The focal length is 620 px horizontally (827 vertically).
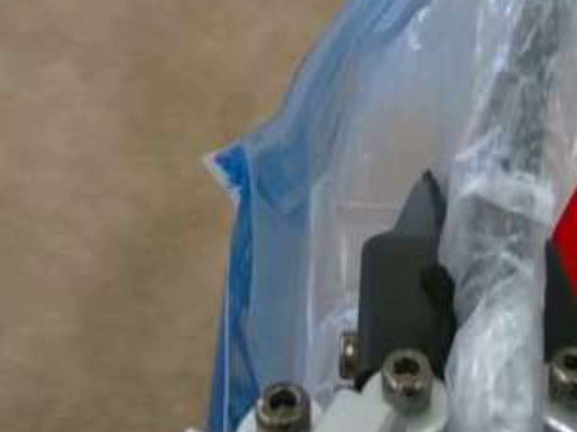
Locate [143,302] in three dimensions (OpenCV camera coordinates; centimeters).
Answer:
(-11.0, 5.1, 51.5)

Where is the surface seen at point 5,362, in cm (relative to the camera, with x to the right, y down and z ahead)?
(-19.8, 7.9, 48.1)

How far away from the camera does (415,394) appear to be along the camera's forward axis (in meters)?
0.10

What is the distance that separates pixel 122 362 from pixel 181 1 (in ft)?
1.13

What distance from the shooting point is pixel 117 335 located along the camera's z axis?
499 millimetres

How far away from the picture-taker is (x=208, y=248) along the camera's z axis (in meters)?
0.55

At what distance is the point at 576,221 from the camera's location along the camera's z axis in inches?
5.35

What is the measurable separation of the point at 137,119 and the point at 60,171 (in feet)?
0.26

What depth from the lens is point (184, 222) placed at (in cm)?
55.9

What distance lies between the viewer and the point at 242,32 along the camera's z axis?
0.70 metres

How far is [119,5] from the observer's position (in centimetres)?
70.0

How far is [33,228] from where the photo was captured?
0.54 m

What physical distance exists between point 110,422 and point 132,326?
2.42 inches

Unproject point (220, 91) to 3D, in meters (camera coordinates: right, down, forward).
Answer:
(-0.065, -0.093, 0.646)

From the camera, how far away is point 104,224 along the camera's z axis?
550mm
